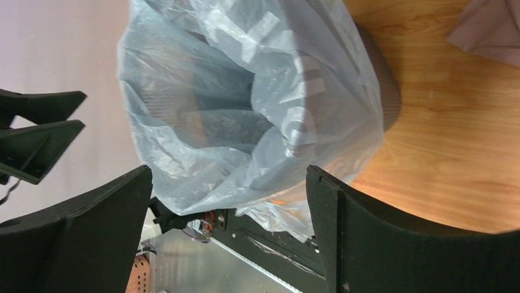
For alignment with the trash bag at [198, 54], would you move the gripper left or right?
left
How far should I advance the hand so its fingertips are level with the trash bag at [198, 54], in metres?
0.217
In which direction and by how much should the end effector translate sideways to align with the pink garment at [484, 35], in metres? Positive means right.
+0.293
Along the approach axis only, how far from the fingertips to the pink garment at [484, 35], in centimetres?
22.0
